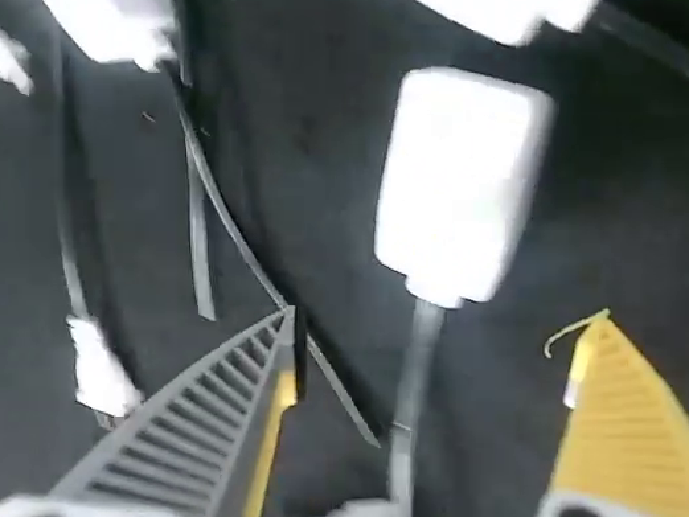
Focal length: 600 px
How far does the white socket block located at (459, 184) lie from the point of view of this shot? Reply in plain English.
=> The estimated depth of the white socket block located at (459, 184) from the camera is 14.4cm.
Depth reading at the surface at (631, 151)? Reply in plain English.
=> The distance from the camera to the surface at (631, 151) is 14.6cm.
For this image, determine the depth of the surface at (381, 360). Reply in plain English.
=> The distance from the camera to the surface at (381, 360) comes out to 21.4cm.
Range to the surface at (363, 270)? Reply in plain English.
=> The range from the camera to the surface at (363, 270) is 20.7cm.
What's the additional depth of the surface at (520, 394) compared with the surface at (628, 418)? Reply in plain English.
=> From the viewpoint, the surface at (520, 394) is farther than the surface at (628, 418) by approximately 8.6cm.
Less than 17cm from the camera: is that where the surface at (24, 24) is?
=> No
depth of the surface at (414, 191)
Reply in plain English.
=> Relative to the camera, the surface at (414, 191) sits at a depth of 15.1cm.
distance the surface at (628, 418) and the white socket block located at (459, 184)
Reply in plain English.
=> The Euclidean distance from the surface at (628, 418) to the white socket block located at (459, 184) measures 6.6cm.
